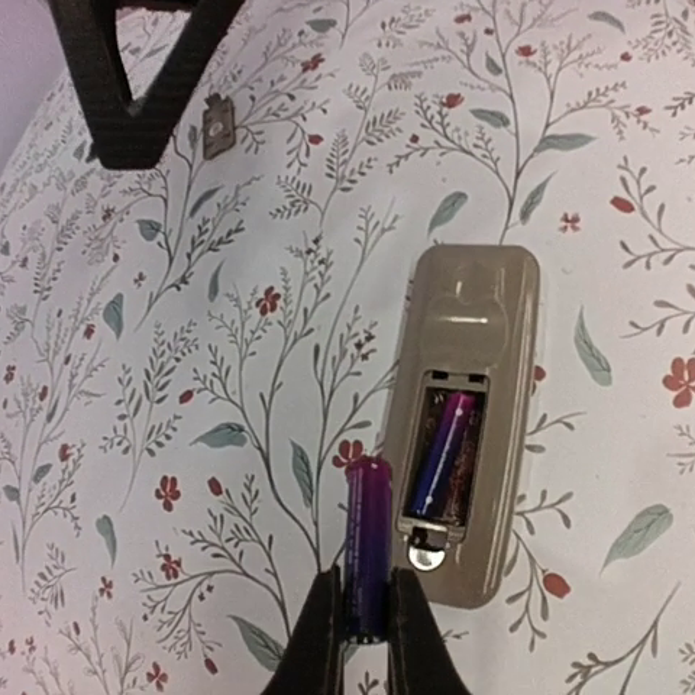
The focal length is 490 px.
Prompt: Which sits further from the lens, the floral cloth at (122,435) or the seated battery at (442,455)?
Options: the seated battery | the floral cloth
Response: the floral cloth

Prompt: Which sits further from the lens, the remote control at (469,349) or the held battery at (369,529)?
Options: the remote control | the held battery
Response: the remote control

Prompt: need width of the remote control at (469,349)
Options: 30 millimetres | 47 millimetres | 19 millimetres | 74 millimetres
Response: 47 millimetres

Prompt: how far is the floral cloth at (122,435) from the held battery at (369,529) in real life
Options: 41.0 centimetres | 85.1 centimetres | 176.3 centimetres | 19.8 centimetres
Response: 19.8 centimetres

